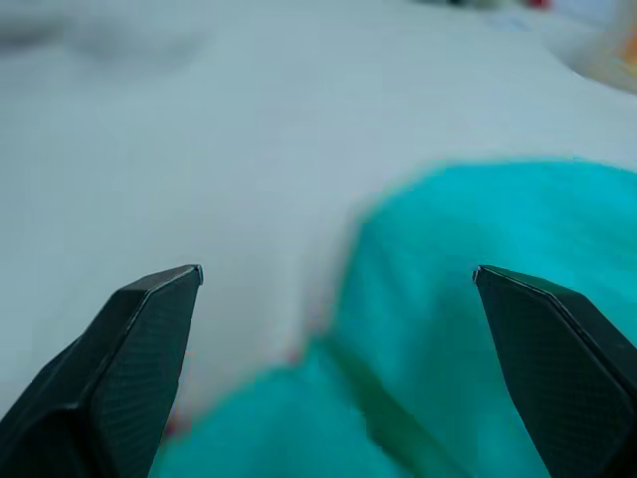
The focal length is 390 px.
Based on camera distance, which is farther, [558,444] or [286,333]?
[286,333]

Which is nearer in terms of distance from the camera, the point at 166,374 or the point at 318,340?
the point at 166,374

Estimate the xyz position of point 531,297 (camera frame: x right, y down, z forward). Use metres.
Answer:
(0.043, 0.013, 0.079)

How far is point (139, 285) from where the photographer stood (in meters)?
0.079

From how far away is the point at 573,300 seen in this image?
0.238 ft

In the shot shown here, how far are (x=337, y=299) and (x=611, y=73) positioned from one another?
17.51 inches

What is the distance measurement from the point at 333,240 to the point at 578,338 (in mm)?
157

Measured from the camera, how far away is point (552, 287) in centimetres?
7.8

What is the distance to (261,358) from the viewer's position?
16.4cm

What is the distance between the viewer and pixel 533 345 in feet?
0.254

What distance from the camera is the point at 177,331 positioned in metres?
0.087

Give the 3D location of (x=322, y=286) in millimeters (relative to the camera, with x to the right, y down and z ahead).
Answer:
(2, 26, 196)

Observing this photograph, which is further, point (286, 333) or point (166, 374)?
point (286, 333)

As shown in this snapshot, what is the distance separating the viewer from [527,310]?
0.080 meters

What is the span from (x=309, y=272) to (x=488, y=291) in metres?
0.113

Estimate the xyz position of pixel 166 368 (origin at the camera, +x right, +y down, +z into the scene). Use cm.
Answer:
(-3.1, 2.8, 8.0)

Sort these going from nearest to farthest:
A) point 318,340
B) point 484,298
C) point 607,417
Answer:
point 607,417 → point 484,298 → point 318,340

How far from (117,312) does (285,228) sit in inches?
6.17

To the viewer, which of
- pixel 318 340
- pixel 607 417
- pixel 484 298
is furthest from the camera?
pixel 318 340

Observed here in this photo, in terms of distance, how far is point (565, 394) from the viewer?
0.223 ft

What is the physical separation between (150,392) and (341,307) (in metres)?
0.123

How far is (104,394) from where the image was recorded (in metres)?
0.059
